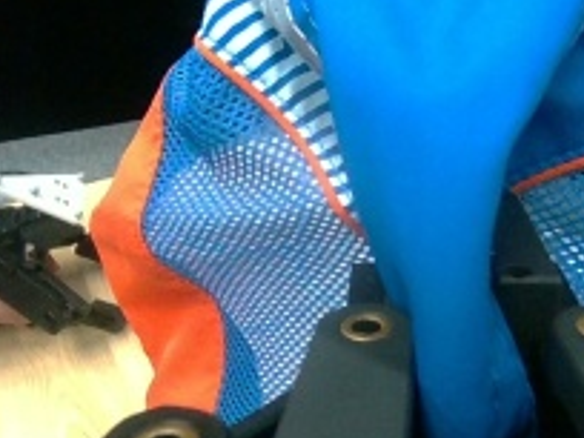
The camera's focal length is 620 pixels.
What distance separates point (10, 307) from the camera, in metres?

about 0.519 metres

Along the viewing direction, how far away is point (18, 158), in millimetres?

about 1842 millimetres

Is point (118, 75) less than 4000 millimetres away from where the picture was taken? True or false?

true

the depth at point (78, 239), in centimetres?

about 59.2 centimetres

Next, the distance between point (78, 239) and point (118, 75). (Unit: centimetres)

about 131.5 centimetres

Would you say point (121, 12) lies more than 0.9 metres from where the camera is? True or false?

true

